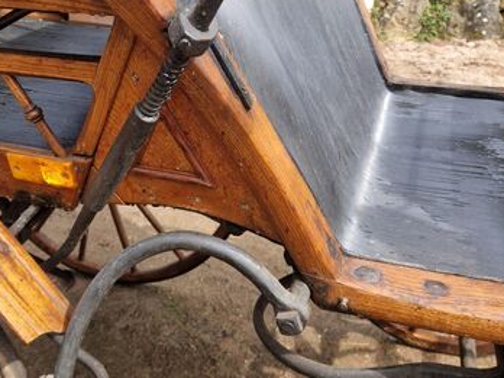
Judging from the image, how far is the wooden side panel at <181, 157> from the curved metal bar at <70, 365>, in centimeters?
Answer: Approximately 35 centimeters.
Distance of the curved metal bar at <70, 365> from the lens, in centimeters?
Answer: Somewhere near 113 centimeters.
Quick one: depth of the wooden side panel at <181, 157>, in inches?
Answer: 44 inches or so.
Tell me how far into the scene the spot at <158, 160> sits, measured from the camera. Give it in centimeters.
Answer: Estimated at 114 centimeters.
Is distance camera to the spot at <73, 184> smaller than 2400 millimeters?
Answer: yes
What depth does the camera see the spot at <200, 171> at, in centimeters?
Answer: Somewhere near 112 centimeters.
